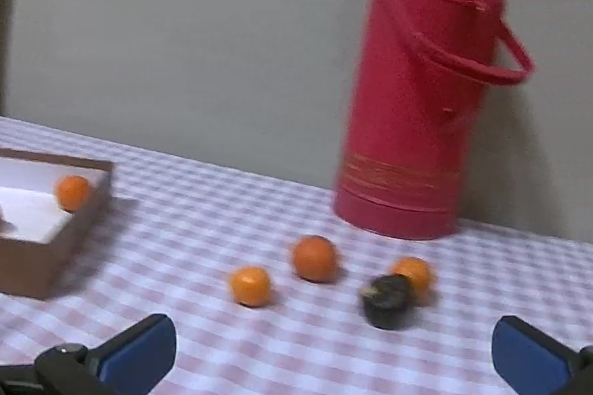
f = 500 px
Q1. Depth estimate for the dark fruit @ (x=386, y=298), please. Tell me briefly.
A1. 36.2 cm from the camera.

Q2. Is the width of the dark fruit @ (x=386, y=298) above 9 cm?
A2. no

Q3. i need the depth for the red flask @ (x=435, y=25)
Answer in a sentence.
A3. It's 48.6 cm away.

